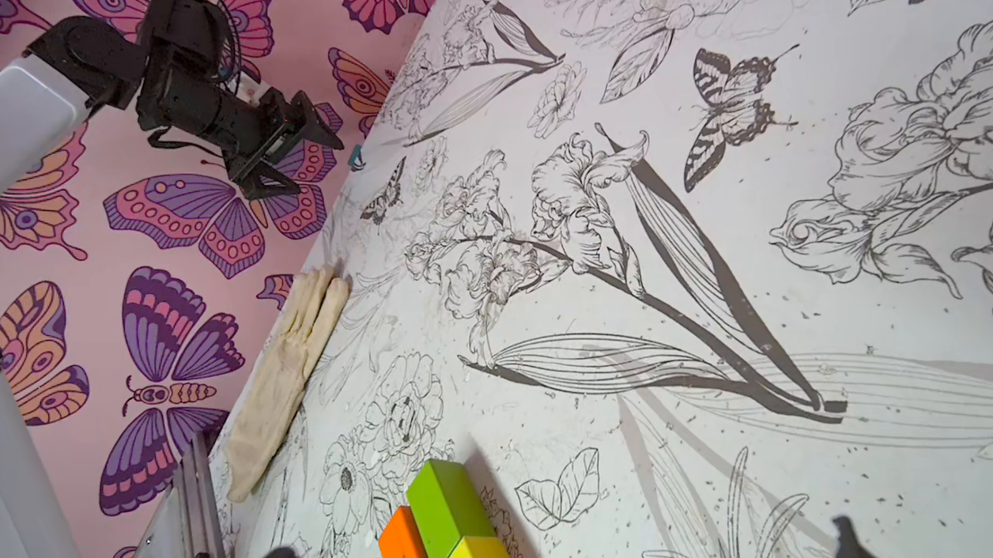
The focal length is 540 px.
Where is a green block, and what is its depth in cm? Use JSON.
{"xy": [441, 493], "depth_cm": 33.2}
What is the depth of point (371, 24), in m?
0.744
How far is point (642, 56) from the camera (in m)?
0.389
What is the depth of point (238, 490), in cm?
56.6
